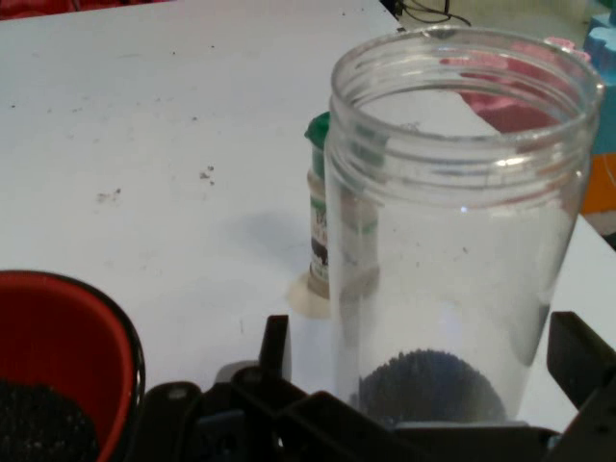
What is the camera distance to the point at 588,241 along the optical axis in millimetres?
358

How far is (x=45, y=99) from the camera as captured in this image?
550 millimetres

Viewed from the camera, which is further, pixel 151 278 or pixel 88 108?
pixel 88 108

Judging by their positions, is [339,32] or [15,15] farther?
[15,15]

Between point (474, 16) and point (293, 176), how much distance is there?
202.4 centimetres

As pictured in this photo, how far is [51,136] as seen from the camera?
19.52 inches

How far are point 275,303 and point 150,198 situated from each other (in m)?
0.144

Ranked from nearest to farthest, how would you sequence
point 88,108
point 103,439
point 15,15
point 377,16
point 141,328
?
point 103,439, point 141,328, point 88,108, point 377,16, point 15,15

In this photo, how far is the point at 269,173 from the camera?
0.437 m

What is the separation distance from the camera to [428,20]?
7.195ft

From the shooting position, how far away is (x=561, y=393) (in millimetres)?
276

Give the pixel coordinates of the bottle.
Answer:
(320, 231)

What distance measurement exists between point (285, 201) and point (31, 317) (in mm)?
185

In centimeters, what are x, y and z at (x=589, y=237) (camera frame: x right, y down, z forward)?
(17.3, 0.4, 36.0)

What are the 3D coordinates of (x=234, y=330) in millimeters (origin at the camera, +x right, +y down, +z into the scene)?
(-40, 54, 317)

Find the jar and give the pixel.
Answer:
(452,241)

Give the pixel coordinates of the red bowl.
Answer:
(58, 355)

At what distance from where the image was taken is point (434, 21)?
2.181m

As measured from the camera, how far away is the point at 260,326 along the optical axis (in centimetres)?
31.8

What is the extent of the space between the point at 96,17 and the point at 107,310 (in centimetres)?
58.1
